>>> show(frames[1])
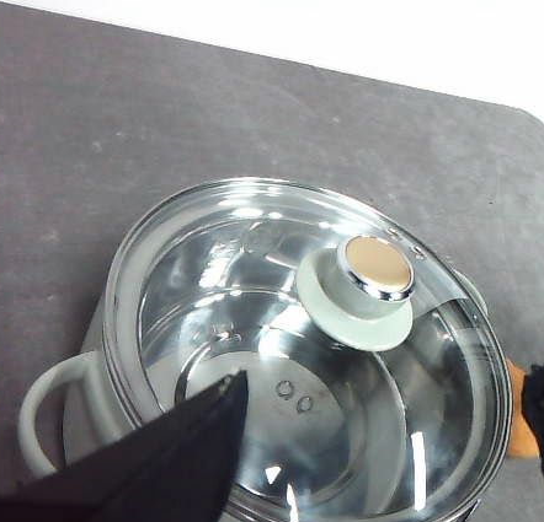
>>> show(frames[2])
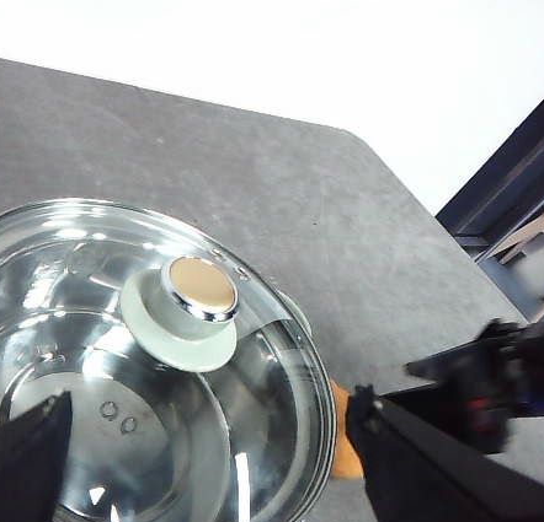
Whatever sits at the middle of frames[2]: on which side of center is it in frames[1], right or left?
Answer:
right
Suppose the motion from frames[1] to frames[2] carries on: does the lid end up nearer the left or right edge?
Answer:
left
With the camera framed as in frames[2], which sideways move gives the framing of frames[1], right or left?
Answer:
left
